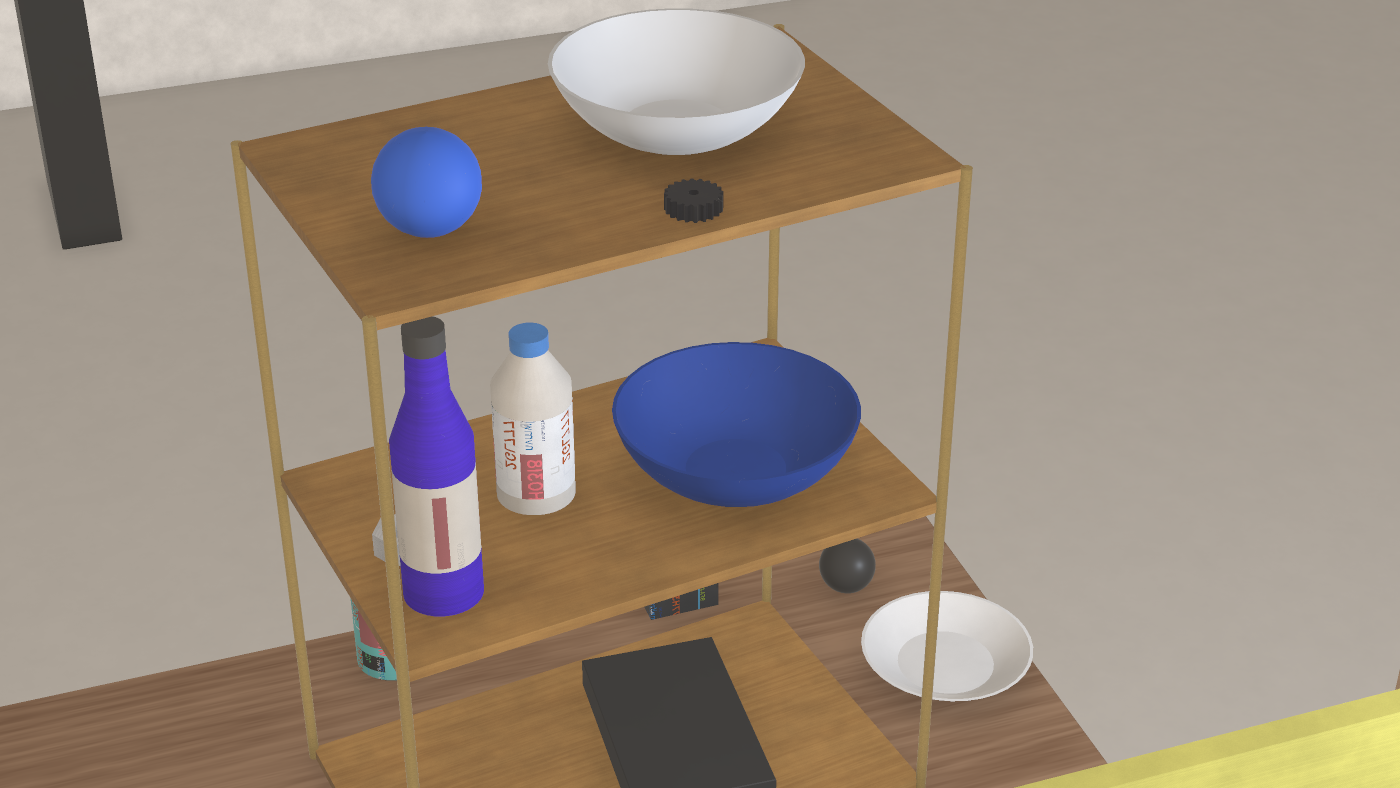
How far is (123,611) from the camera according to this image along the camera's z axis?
3.54 meters

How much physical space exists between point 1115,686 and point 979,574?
32.9 centimetres

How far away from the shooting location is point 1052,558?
11.997ft

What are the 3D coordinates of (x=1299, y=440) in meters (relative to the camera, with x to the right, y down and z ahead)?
(1.063, 0.082, 3.943)

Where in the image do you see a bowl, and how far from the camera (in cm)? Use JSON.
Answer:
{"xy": [676, 77], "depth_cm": 168.4}

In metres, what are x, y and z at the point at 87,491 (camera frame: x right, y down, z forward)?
(-1.050, 0.167, 3.812)

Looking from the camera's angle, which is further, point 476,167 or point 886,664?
point 886,664

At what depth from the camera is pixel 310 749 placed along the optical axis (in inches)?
76.41

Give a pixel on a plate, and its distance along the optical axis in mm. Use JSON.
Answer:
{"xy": [964, 646], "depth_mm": 2069}

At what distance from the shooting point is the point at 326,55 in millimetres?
5230

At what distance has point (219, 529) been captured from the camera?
372.2 centimetres

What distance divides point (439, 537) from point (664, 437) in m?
0.27

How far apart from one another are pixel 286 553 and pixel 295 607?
0.06 metres

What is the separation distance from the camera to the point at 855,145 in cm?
161.8

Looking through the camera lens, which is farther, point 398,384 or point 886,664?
point 398,384

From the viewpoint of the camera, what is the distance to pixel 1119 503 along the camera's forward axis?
12.417 ft

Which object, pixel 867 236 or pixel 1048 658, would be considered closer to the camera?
pixel 1048 658

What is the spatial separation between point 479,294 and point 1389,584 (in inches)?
99.30

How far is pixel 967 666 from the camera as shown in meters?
2.04
